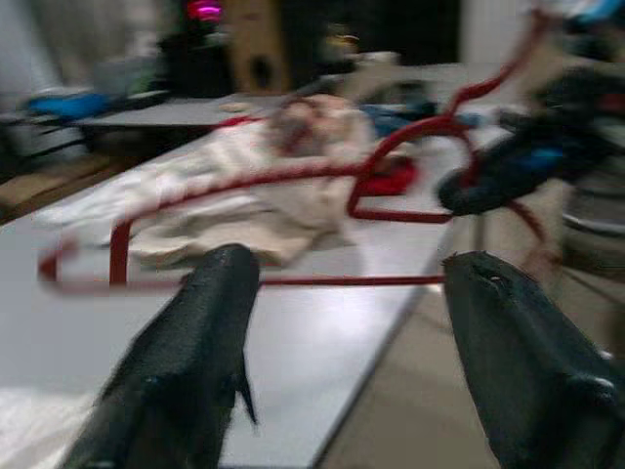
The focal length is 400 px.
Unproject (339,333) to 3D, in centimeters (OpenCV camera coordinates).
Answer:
(2.1, 8.4, 35.6)

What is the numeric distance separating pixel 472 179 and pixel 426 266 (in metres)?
0.219

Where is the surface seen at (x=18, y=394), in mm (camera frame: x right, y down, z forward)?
(-246, 128, 329)

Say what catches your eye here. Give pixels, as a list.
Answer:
- hanger [245,178]

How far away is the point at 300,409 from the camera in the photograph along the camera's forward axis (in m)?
0.297

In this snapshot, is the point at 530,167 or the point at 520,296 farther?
the point at 530,167

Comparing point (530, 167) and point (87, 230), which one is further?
point (87, 230)

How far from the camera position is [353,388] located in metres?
0.308

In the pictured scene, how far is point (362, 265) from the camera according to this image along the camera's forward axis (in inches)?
17.31

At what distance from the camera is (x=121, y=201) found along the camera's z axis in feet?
2.152

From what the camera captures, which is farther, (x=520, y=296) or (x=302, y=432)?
(x=302, y=432)

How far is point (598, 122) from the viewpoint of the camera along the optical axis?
215 millimetres

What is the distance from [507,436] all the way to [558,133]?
8.02 inches

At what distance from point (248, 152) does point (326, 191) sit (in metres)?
0.150

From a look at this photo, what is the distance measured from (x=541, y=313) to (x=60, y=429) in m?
0.339

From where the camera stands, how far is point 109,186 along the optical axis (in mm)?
739

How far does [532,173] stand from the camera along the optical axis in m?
0.219

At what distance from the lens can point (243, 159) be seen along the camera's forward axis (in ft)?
1.790
